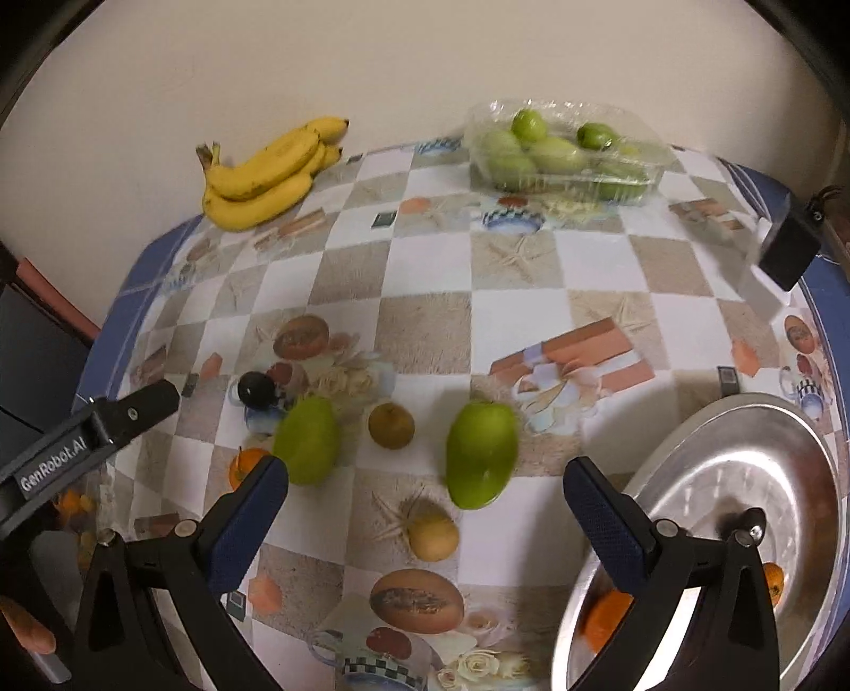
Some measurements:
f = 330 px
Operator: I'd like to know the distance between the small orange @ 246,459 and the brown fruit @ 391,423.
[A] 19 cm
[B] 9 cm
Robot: B
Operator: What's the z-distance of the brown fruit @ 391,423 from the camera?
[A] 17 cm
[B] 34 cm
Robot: A
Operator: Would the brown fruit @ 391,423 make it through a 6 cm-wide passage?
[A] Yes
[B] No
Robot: A
